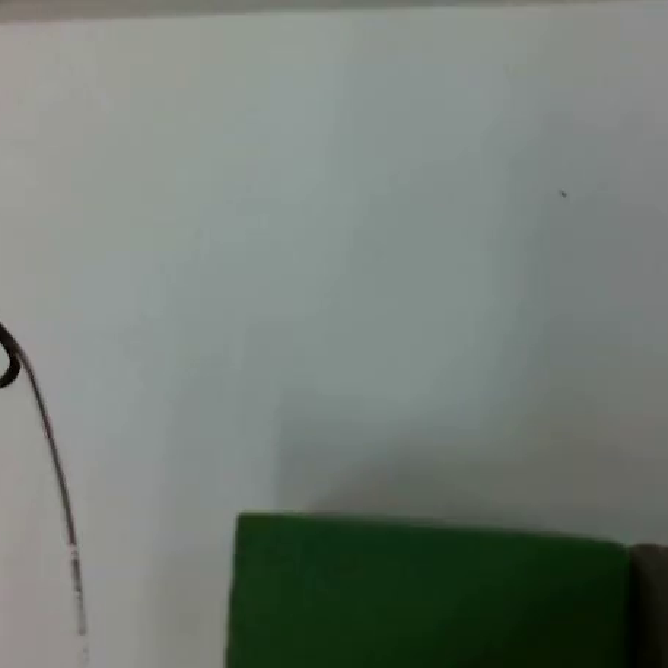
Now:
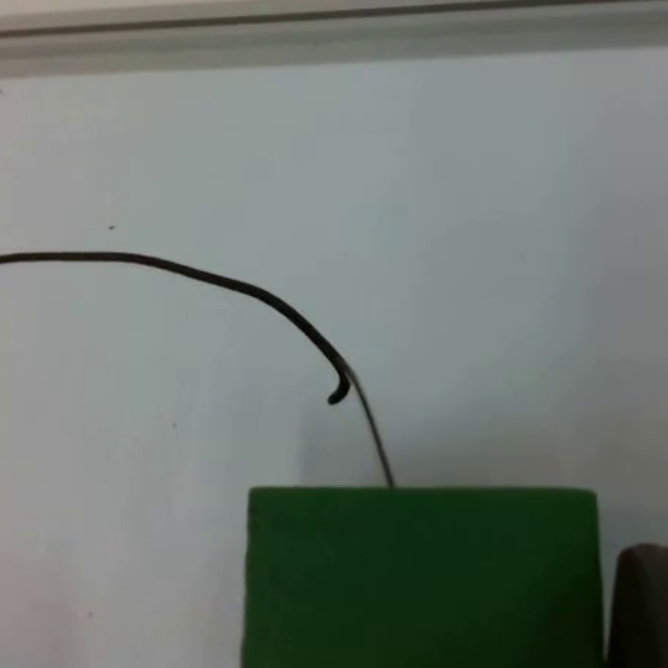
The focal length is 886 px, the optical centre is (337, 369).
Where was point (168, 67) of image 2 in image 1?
out of view
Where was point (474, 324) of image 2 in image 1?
[151, 304]
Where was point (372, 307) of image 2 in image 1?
[49, 285]
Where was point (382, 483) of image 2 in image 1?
[51, 470]
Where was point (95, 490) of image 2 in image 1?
out of view
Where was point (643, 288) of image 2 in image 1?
[315, 268]
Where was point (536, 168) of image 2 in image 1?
[217, 142]
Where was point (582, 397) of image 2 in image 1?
[251, 379]
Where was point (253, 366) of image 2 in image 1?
out of view
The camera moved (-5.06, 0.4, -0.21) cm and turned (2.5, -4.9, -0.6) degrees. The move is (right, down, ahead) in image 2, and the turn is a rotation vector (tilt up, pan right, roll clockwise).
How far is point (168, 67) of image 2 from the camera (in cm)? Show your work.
In image 1: out of view, so can't triangulate
Estimated depth ~ 21.4 cm
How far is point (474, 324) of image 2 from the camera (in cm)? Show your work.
In image 1: (151, 304)
Lens distortion: small
Without the rotation = (151, 304) rotated by (-2.5, 4.9, 0.6) degrees = (230, 342)
Shift in x = 230 - 474 = -244 px
Pixels from centre = 230 - 337 = -107 px
Depth = (focal length * move right - pixels from centre * move ahead) / shift = (886 * (-5.06) - (-107) * (-0.21)) / (-244) = (-4483.16 - 22.47) / (-244) = -4505.63 / (-244) = 18.5 cm
